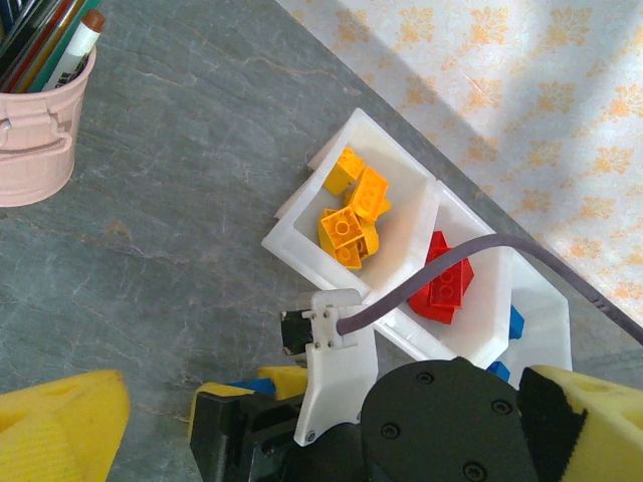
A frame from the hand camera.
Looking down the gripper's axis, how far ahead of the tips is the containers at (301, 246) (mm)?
240 millimetres
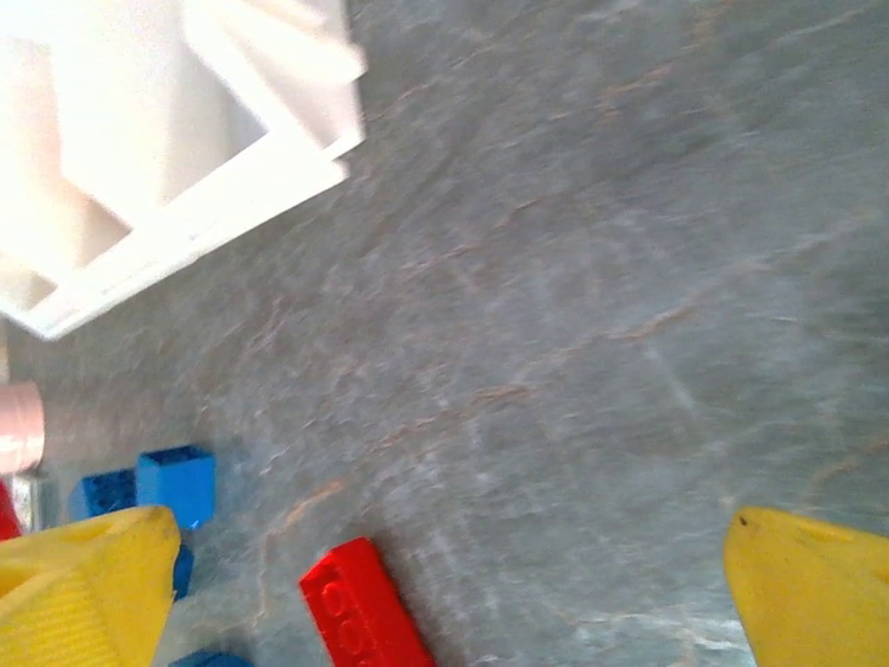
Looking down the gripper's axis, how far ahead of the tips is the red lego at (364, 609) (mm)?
73 millimetres
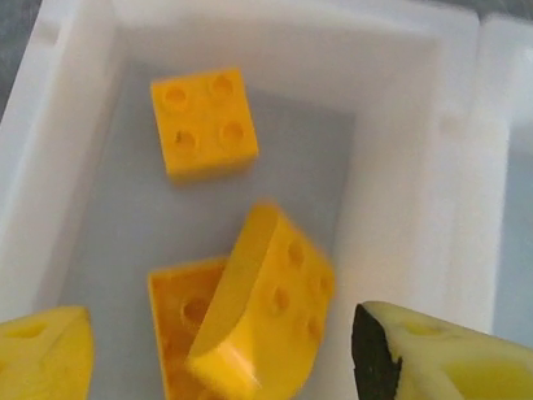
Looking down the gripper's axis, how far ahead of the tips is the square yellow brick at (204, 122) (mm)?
87 millimetres
